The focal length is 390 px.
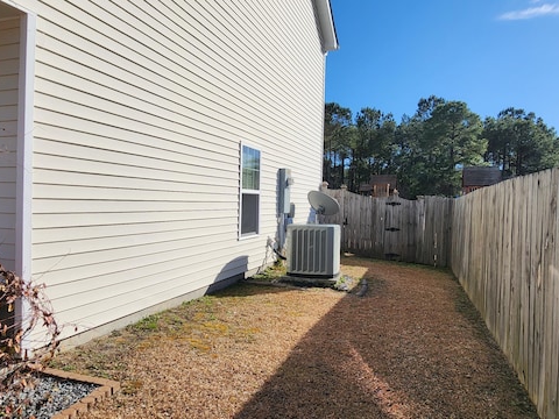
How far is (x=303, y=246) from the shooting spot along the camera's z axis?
271 inches

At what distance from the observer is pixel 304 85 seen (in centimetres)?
977

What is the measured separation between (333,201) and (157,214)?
4.38 m

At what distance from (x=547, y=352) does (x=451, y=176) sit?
104ft

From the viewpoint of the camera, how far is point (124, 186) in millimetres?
4167

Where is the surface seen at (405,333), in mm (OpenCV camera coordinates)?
(1482, 1453, 4521)

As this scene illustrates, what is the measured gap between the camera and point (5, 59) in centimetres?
317

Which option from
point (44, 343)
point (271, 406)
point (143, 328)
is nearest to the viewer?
point (271, 406)

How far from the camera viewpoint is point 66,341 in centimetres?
348

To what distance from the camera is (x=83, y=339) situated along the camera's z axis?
3.67 meters

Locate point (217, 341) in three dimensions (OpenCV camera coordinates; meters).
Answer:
(-0.64, 1.37, 4.02)

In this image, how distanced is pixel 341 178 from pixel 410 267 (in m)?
27.3

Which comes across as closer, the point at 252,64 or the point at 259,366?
the point at 259,366

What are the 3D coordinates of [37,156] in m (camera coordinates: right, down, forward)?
(-1.98, -0.43, 3.21)

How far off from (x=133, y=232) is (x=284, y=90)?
5.37 meters

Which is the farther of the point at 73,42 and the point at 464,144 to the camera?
the point at 464,144

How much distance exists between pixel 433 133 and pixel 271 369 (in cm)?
3330

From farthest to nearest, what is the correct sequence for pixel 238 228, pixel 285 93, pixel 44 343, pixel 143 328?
pixel 285 93, pixel 238 228, pixel 143 328, pixel 44 343

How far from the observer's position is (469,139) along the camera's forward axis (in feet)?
107

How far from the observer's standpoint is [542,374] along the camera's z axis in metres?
2.68

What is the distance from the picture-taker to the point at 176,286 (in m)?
5.09

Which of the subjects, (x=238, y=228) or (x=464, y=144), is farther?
(x=464, y=144)

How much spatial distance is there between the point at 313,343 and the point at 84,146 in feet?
9.89
